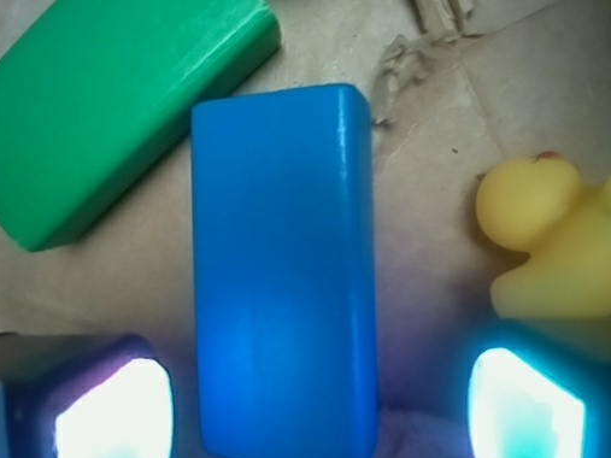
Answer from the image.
the surface at (417,24) z distance from camera: 7.2cm
range to the surface at (405,385): 8.1cm
the surface at (609,130) depth value: 7.4cm
